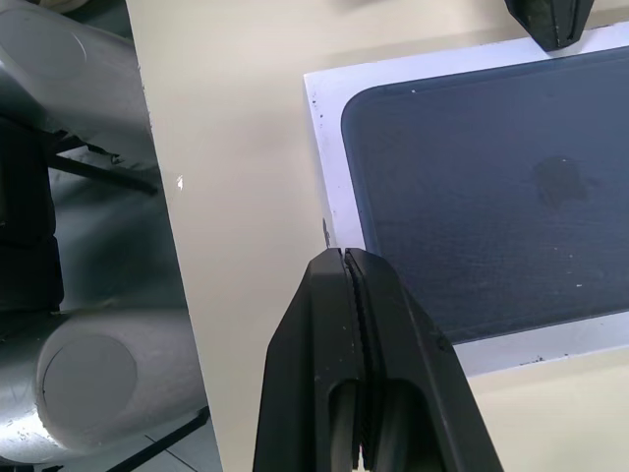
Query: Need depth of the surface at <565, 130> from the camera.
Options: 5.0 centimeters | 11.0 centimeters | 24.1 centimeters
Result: 11.0 centimeters
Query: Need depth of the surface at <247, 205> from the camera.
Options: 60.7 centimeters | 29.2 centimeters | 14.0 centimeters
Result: 14.0 centimeters
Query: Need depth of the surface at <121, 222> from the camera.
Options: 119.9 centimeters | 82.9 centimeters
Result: 82.9 centimeters
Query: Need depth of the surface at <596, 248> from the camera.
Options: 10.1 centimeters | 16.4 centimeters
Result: 10.1 centimeters
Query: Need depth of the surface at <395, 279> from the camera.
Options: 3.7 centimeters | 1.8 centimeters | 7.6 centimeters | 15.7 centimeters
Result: 7.6 centimeters
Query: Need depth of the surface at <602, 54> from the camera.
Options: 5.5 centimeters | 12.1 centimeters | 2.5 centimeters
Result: 12.1 centimeters
